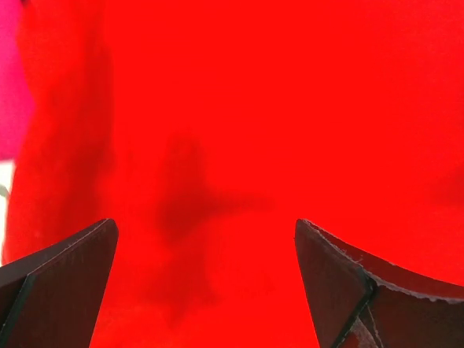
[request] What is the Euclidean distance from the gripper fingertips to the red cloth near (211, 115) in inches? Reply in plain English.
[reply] 3.7 inches away.
